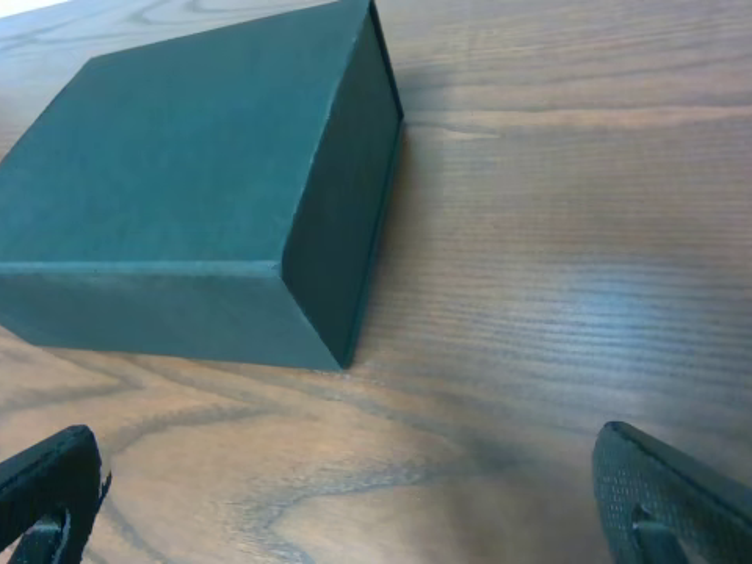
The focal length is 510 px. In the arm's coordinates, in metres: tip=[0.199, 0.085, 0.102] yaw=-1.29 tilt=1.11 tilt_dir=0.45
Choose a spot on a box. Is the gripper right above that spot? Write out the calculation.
Box: pixel (163, 232)
Going straight down, the gripper lands at: (443, 562)
Error right in the image ~ -0.084 m
Error up in the image ~ 0.107 m
Image right, in the arm's axes = (cos(yaw), sin(yaw)) = (cos(-1.29), sin(-1.29)) = (0.277, -0.961)
Image up, in the arm's axes = (-sin(yaw), cos(yaw)) = (0.961, 0.277)
Move = error right * image right + error up * image up = -0.084 * (0.277, -0.961) + 0.107 * (0.961, 0.277) = (0.080, 0.110) m
New position = tip + move = (0.199, 0.085) + (0.080, 0.110) = (0.279, 0.195) m
Distance to move = sqrt(0.080**2 + 0.110**2) = 0.136 m
Lined up (within 0.02 m)? 0.136 >= 0.02, so no
